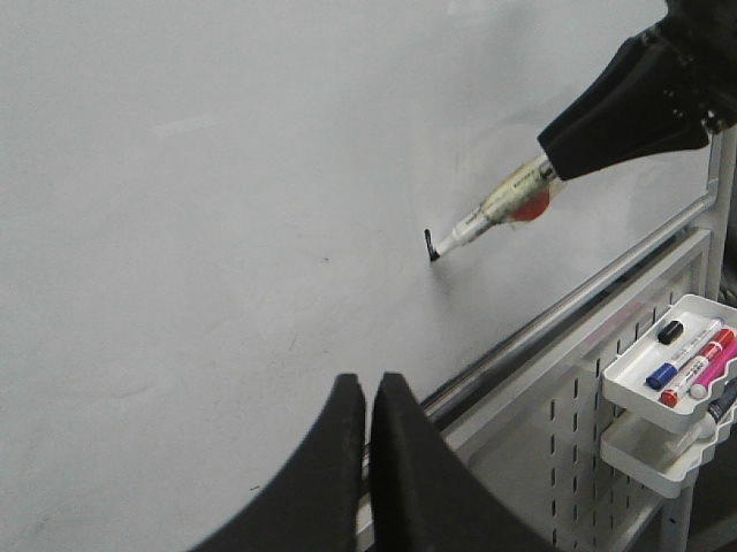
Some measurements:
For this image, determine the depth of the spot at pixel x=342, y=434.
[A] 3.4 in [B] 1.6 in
[A]

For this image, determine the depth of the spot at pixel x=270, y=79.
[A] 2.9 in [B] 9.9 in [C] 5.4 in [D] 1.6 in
[B]

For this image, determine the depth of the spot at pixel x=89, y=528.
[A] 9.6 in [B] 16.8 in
[A]

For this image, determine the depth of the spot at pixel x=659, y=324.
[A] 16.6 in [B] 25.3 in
[B]

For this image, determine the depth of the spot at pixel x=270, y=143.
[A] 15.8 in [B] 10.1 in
[B]

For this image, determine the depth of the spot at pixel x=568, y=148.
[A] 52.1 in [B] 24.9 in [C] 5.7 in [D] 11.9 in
[D]

